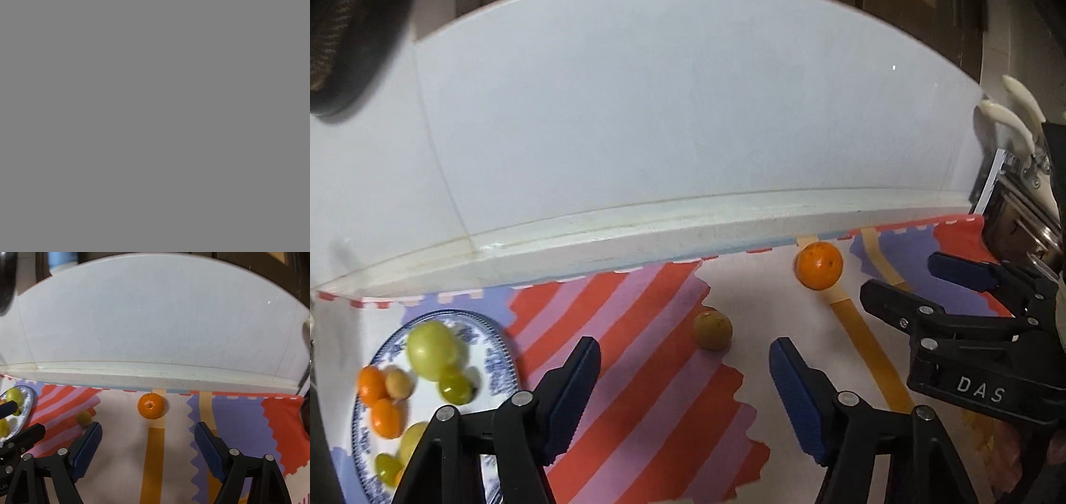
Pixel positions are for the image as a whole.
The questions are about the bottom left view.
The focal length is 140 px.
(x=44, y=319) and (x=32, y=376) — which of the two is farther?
(x=32, y=376)

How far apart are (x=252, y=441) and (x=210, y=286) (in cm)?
25.5

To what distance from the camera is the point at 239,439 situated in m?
0.183

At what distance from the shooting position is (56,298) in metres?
0.171

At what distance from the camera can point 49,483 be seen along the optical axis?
0.111 metres

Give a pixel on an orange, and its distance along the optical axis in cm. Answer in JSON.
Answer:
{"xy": [151, 406], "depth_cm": 20.5}

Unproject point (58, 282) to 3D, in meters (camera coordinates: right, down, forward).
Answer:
(-0.162, -0.169, 0.152)

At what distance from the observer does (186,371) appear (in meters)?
0.247

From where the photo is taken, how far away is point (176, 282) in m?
0.160

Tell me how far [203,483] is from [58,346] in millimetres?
351

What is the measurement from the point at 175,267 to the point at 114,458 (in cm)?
27.8

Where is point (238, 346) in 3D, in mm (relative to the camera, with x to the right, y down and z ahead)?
(146, -56, 209)

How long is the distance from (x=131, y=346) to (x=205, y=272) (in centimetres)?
16.8

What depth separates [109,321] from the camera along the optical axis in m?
0.202

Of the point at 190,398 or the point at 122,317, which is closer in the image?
the point at 122,317

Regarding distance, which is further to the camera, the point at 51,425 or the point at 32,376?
the point at 32,376

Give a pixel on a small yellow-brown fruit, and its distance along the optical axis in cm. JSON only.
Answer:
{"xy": [83, 418], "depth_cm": 19.4}

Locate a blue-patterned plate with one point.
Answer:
(28, 407)

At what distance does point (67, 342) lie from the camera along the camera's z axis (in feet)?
0.748

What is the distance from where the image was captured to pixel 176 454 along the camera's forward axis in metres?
0.173
